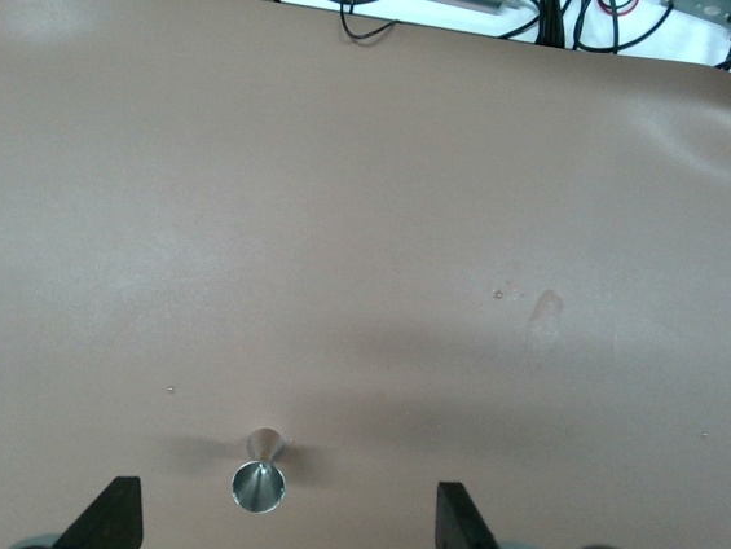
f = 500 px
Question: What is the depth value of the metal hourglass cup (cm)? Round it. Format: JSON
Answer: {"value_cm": 46}

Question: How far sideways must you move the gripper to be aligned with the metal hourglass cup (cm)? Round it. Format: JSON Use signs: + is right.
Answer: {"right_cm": -5}

